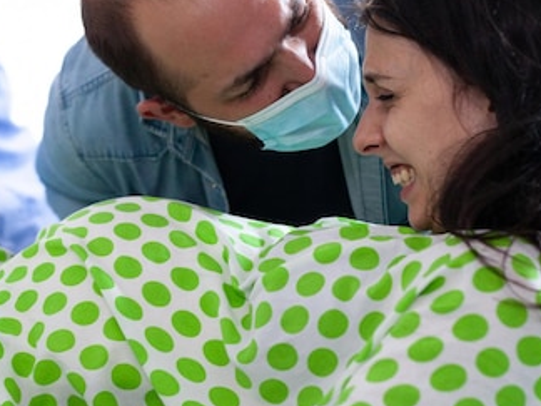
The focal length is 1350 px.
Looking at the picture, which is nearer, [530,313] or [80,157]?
[530,313]

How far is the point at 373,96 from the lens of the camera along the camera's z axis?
118 centimetres

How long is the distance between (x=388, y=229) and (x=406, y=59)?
14 cm

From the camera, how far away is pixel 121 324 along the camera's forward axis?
1.11 m

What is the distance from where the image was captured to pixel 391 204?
1.57 meters

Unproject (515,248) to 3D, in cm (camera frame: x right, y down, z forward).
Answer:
(18, 3, 102)

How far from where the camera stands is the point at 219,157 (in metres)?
1.65

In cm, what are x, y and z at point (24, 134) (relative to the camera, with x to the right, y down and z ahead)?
(-37, -10, 202)

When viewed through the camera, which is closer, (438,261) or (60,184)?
(438,261)

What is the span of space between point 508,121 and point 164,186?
27.1 inches

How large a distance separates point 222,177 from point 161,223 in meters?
0.46

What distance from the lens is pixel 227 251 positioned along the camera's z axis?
1.18 metres

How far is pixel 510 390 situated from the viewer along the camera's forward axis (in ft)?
3.07

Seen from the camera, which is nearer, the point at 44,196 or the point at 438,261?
the point at 438,261

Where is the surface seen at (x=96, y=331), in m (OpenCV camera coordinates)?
(-0.15, 0.11, 1.12)

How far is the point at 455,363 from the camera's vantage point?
929mm

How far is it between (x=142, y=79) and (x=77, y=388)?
48 cm

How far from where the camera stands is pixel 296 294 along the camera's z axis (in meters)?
1.08

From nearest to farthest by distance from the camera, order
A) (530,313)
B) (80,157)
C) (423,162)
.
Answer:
(530,313) → (423,162) → (80,157)

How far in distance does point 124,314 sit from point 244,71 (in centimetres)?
35

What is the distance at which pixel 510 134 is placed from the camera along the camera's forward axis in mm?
1069

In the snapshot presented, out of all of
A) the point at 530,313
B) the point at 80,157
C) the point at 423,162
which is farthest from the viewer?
the point at 80,157

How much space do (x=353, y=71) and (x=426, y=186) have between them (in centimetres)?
32
